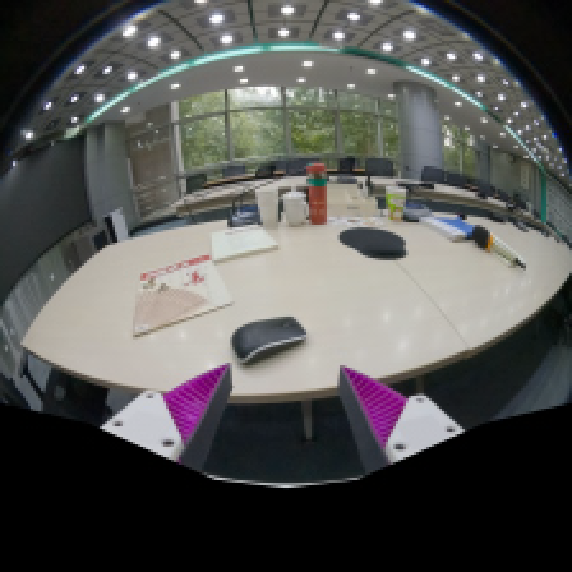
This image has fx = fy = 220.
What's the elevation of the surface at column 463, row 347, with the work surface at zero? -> about 0.000 m
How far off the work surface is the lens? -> about 0.243 m
